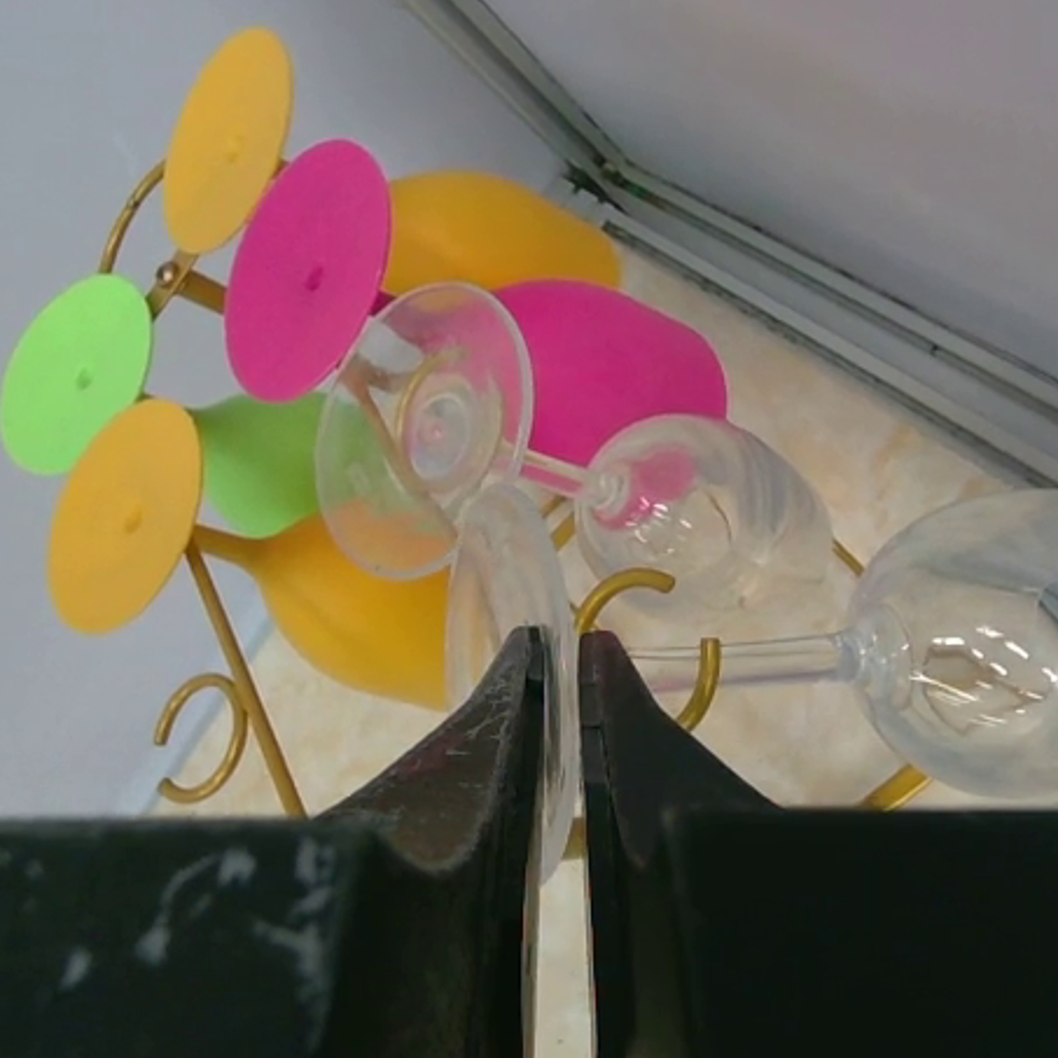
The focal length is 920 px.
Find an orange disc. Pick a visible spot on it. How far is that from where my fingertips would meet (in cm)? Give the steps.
Where the fingertips would meet: at (570, 648), depth ≈ 14.9 cm
Orange disc: at (129, 505), depth ≈ 28.6 cm
Ahead = object depth - fingertip depth = 28.6 - 14.9 = 13.7 cm
Right of the fingertips ≈ -14.2 cm
Down from the fingertips ≈ -2.6 cm
Straight-line distance = √(ahead² + right² + down²) = √(13.7² + (-14.2)² + (-2.6)²) = 19.9 cm
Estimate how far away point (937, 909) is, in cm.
3.2
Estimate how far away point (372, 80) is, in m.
0.586
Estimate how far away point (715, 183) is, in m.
0.604
